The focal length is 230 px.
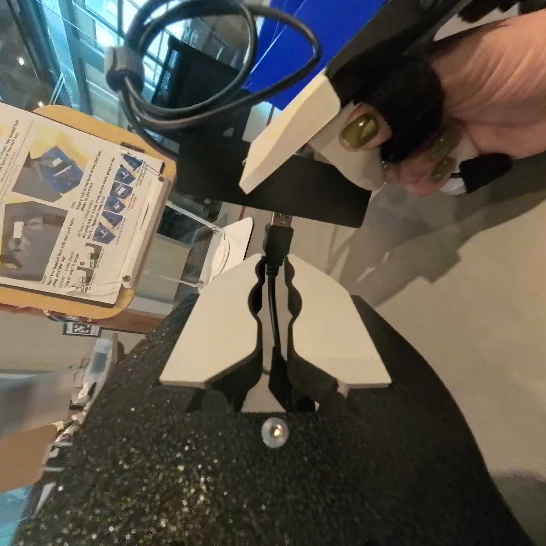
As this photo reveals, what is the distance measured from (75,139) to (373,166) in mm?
517

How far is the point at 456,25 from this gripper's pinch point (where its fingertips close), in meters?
0.276

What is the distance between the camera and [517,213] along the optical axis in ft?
0.458

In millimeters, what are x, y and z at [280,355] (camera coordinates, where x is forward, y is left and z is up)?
(143, -5, -51)

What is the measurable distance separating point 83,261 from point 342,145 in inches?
17.60

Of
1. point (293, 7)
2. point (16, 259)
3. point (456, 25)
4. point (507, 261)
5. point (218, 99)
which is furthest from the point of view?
point (293, 7)

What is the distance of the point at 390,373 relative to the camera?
6.6cm

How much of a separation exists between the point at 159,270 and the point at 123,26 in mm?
4017

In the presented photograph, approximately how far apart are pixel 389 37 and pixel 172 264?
13.095ft

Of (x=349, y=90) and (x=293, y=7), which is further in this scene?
(x=293, y=7)

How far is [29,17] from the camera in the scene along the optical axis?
2949 millimetres

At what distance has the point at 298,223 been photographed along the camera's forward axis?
1.056 ft

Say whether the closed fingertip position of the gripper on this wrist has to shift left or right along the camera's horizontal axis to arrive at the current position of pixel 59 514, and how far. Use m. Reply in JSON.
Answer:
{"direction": "left", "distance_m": 0.039}

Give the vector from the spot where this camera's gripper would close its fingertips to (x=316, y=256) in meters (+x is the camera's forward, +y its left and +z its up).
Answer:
(0.129, -0.051, 0.010)

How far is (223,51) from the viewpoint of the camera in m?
3.166

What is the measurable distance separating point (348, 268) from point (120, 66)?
0.687ft

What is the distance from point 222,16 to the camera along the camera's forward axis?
114.27 inches

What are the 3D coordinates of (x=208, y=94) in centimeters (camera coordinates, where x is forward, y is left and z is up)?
(109.3, 30.7, 85.3)

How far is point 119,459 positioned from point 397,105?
0.137 meters

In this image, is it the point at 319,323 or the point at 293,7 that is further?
the point at 293,7

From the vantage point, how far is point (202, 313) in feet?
0.281

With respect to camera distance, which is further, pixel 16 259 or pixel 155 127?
pixel 16 259

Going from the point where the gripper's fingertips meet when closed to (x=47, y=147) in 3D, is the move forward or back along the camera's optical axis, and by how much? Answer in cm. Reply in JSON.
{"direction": "forward", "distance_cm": 24.0}

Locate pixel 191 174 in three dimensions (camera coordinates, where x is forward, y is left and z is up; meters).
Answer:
(0.110, 0.039, 0.047)

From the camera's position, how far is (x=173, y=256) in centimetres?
372.1

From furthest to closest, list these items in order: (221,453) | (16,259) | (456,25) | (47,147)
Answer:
1. (47,147)
2. (16,259)
3. (456,25)
4. (221,453)

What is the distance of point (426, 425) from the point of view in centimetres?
5.5
